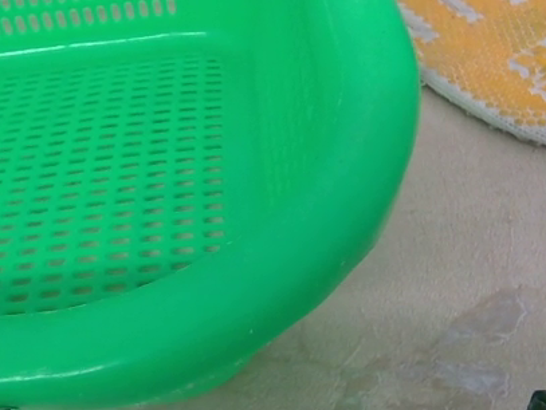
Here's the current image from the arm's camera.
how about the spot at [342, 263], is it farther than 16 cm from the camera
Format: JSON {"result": false}
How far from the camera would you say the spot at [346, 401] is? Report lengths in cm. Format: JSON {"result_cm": 15.3}
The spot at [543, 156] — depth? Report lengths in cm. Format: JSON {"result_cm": 21.1}
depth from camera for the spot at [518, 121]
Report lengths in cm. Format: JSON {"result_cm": 21.7}
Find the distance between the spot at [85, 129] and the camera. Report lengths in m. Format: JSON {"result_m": 0.240}
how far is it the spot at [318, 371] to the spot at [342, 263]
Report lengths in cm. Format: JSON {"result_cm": 8.8}
